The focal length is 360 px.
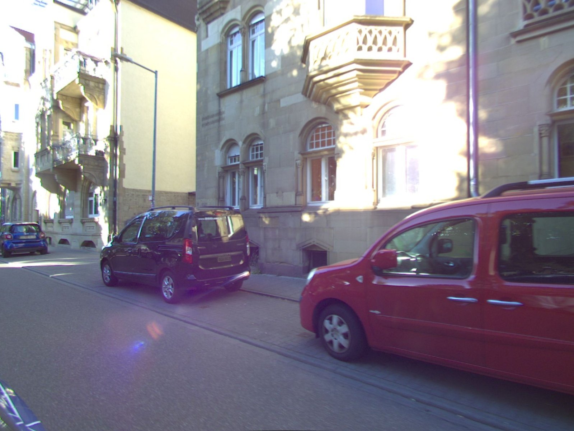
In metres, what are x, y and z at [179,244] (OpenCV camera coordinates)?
(-1.99, 0.52, 6.64)

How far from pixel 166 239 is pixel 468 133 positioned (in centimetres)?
604

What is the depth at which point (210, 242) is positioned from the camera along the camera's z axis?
21.8 ft

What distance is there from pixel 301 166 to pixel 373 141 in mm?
2068

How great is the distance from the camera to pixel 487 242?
3.00 meters

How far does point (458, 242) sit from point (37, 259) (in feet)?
56.5

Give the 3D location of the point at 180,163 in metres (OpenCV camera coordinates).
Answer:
(-5.67, -2.67, 18.98)

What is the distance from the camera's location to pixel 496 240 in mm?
2971

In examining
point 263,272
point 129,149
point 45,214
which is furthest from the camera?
point 45,214

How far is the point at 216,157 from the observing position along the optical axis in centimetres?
1128

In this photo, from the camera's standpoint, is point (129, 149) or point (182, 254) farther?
point (129, 149)

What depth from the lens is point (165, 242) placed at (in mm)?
6658

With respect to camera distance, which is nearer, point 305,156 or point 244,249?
point 244,249

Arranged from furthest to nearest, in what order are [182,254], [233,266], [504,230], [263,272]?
[263,272] → [233,266] → [182,254] → [504,230]

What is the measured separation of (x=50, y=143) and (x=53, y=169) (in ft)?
5.48

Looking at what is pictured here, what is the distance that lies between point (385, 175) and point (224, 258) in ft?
13.2

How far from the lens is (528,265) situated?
288 cm

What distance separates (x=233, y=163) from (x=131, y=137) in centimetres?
840

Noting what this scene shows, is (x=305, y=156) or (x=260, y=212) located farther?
(x=260, y=212)

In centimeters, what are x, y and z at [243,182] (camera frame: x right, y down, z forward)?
(-128, -95, 1056)

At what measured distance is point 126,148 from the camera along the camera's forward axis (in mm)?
16867

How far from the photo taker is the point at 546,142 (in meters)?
5.85

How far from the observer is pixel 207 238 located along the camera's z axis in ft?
22.2
